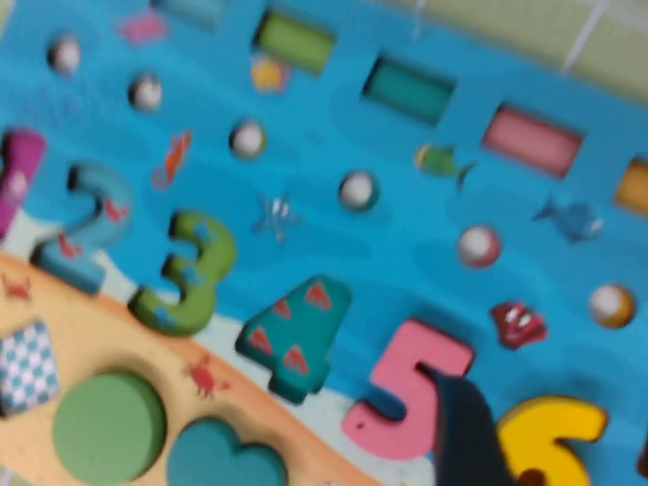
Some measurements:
**Question:** What is the distance between the camera and point (21, 309) (centimeters)? Spell it out.
**Answer:** twenty-two centimetres

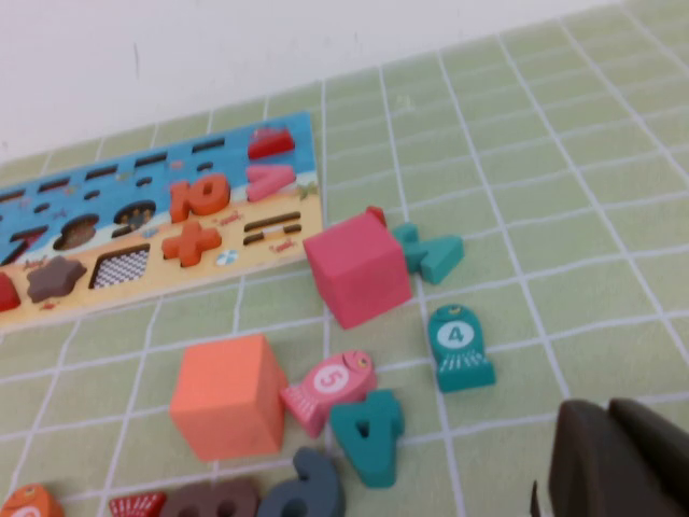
**Question:** What is the distance between the camera and point (345, 213) (centimeters)? Spell it out.
**Answer:** thirty-nine centimetres

